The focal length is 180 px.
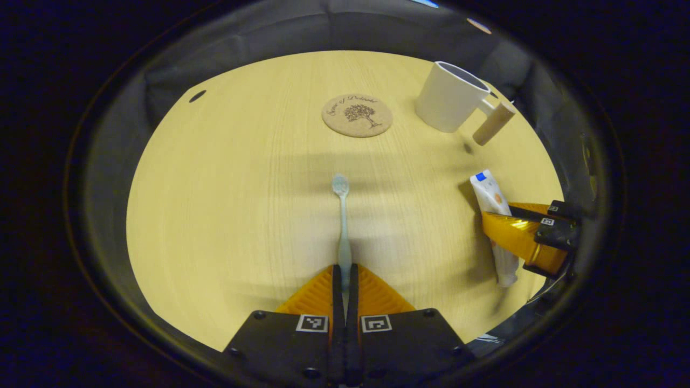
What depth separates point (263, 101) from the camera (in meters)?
0.218

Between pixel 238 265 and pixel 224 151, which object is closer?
pixel 238 265

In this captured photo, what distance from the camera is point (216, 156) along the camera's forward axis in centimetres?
18.3

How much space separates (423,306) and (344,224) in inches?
5.34

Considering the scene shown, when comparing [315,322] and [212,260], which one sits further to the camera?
[212,260]

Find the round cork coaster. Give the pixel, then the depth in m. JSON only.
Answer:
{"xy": [357, 115], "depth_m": 0.203}

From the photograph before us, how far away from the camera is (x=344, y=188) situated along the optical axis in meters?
0.167

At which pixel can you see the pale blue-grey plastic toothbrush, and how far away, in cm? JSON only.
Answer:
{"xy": [343, 226], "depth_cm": 15.7}

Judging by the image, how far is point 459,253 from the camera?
156mm

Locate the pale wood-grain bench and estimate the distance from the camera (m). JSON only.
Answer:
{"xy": [215, 215], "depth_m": 0.158}

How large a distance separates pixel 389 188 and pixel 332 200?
0.060 metres

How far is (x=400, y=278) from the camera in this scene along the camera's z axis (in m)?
0.147

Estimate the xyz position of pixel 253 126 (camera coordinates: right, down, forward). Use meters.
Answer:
(-0.130, -0.116, 0.198)

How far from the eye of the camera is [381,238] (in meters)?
0.158

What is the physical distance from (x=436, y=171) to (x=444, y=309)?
0.190 meters

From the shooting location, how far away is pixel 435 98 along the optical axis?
0.164 m

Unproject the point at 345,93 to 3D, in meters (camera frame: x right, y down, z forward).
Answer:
(0.001, -0.191, 0.226)

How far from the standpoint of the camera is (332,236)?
15.7 cm

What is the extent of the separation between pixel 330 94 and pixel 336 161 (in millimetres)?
150
